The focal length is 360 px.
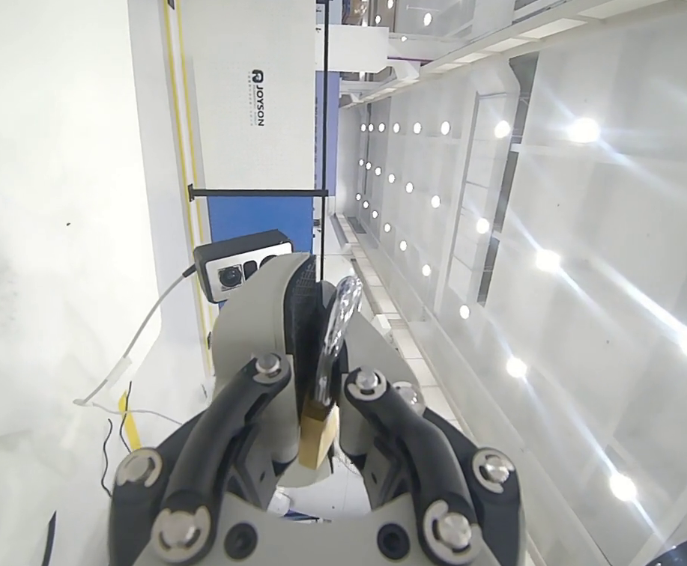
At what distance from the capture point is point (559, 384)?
6.196 metres

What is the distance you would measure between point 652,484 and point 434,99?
8199mm

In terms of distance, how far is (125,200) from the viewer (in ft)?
1.651

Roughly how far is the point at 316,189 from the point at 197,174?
1.016m

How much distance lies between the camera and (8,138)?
274 mm

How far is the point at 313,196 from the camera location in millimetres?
3065

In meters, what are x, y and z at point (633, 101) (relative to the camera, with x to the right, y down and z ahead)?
(3.826, -2.395, 4.709)

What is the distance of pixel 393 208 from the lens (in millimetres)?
9679

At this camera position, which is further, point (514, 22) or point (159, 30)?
point (514, 22)

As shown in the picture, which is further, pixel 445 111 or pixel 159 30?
pixel 445 111

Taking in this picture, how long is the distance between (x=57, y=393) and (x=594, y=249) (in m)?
6.532

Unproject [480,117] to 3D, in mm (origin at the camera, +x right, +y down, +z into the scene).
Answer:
(2721, -3276, 7241)

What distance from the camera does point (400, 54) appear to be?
764.4cm

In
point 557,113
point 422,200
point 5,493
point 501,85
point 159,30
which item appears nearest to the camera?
point 5,493

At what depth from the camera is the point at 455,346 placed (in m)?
8.436

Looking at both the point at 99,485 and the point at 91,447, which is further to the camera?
the point at 99,485

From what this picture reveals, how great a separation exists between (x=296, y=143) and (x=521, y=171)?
16.466 ft

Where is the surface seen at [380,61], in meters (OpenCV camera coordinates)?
(0.769, -4.554, 7.400)

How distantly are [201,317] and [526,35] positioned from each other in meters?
6.330

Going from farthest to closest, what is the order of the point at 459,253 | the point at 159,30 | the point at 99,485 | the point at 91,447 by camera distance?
the point at 459,253 → the point at 159,30 → the point at 99,485 → the point at 91,447

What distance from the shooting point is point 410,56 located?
770.9 centimetres

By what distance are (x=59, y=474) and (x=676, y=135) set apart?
246.25 inches

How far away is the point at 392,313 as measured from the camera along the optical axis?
9.775 metres
